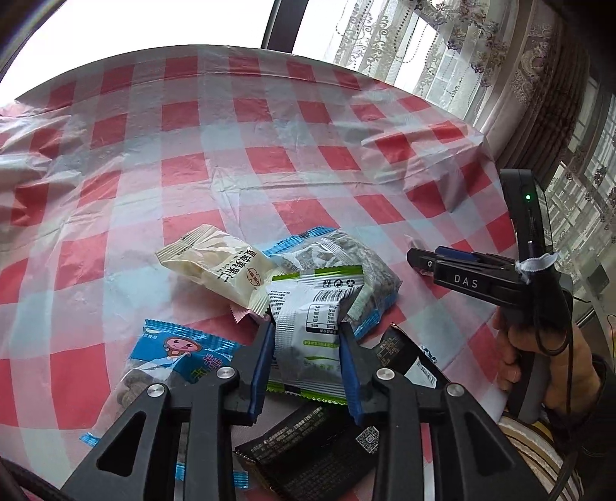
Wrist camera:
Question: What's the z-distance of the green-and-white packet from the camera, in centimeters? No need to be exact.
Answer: 11cm

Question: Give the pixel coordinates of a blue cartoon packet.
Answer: (172, 359)

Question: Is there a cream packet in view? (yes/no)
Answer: yes

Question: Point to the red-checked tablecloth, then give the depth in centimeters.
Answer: (184, 169), 25cm

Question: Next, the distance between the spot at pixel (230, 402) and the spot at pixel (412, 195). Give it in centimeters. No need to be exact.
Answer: 37cm

